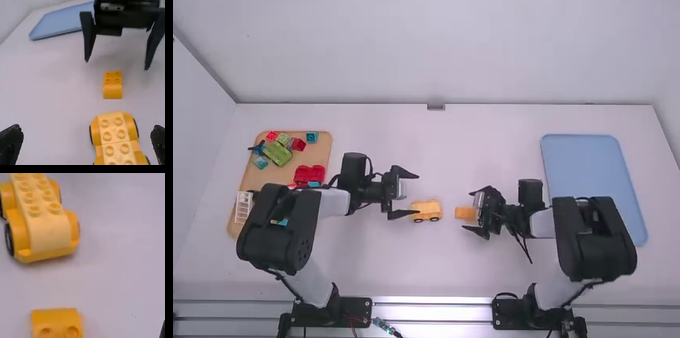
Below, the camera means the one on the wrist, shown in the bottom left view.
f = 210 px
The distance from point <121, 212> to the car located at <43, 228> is 0.130 meters.
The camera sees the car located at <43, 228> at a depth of 0.158 meters.
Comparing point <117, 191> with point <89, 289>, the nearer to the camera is point <89, 289>.
